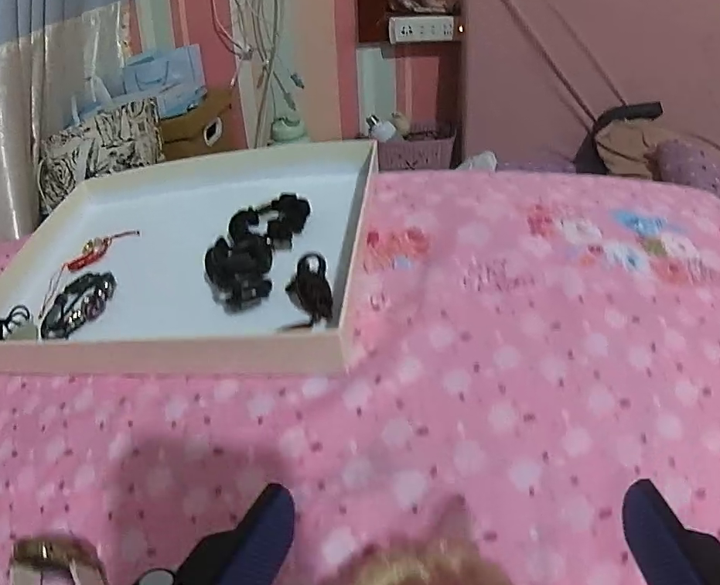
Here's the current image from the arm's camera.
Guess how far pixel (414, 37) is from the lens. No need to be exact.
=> 38 in from the camera.
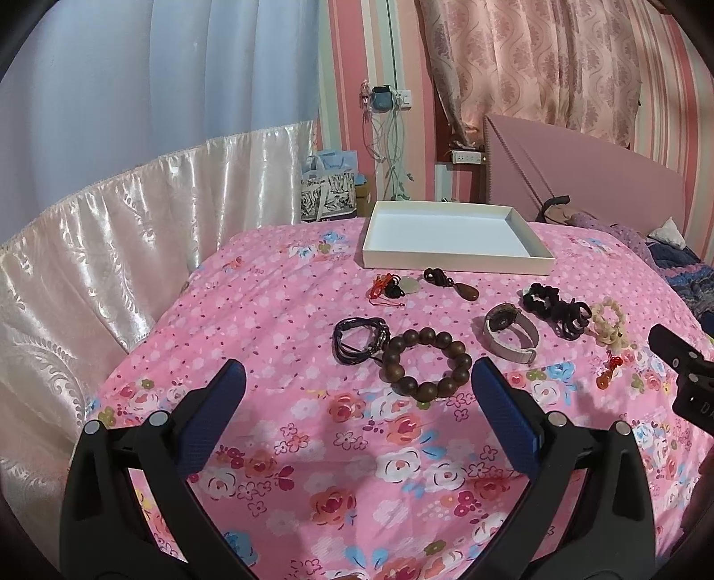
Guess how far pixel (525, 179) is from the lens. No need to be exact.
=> 42 in from the camera.
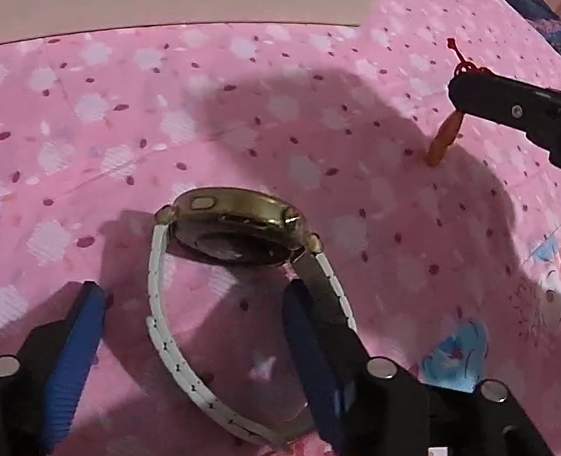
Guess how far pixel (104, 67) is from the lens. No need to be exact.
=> 6 in from the camera.
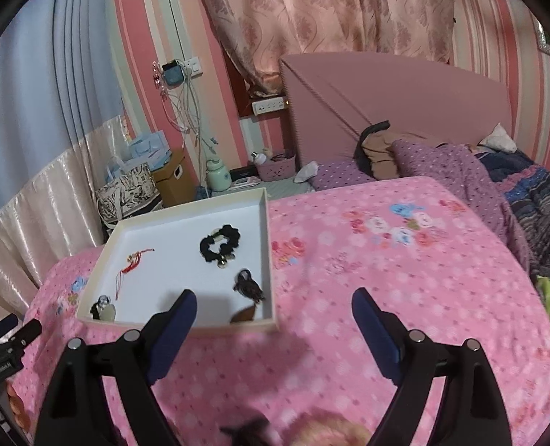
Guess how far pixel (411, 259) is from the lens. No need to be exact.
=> 10 in from the camera.
